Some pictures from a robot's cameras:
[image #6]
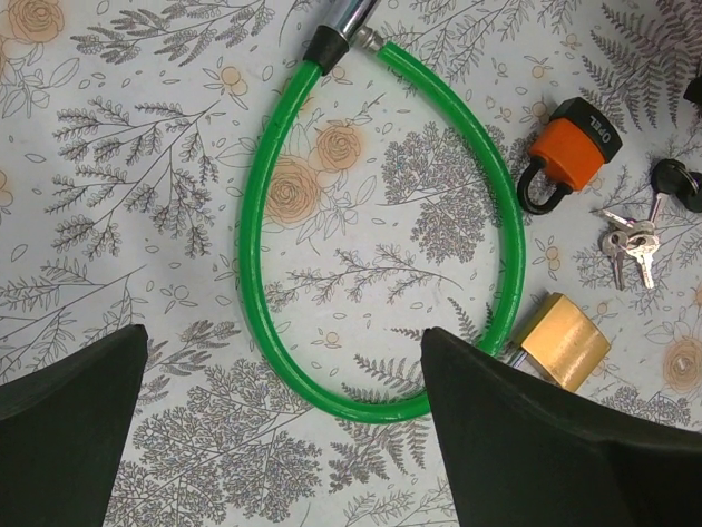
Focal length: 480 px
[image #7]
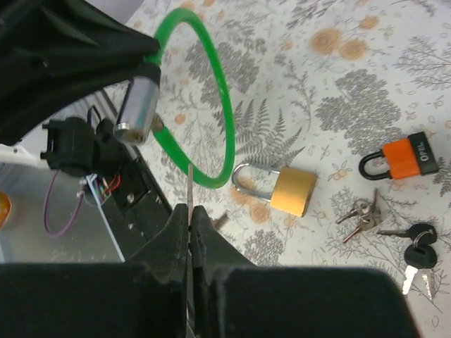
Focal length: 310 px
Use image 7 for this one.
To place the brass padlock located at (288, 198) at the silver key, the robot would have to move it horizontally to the right in the image.
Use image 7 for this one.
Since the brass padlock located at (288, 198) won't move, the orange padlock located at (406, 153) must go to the left in the image to meet it.
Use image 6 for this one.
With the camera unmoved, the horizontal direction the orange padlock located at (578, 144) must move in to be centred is left.
